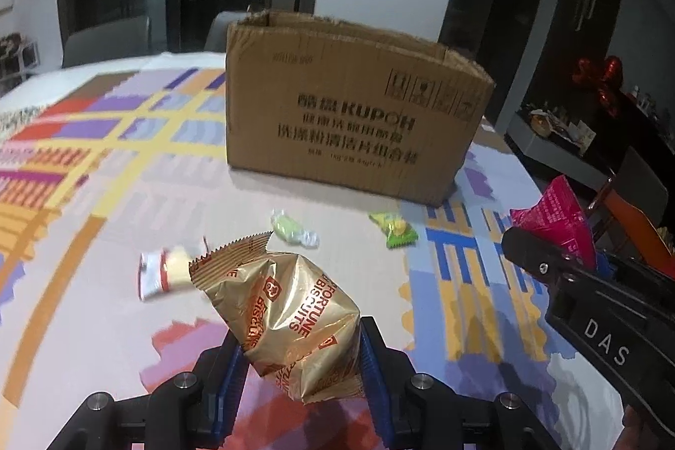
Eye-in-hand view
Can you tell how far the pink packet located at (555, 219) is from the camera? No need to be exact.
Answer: Maybe 10 centimetres.
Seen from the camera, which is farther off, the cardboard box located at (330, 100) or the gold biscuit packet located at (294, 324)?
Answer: The farther one is the cardboard box.
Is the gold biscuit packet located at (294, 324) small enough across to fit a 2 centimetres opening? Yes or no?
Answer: No
